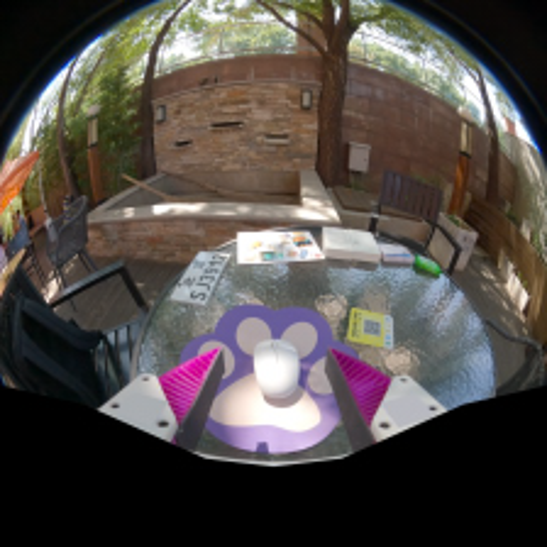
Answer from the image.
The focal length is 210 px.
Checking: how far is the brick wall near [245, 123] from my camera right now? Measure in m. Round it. The brick wall near [245, 123] sits about 2.5 m away.
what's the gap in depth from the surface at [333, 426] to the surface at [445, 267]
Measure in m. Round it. Just about 1.6 m.
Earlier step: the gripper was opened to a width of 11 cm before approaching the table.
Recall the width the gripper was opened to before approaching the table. The gripper was opened to 11 cm.
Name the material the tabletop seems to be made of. Textured glass
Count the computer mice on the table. One
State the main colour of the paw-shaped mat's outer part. The outer part of the mat is purple.
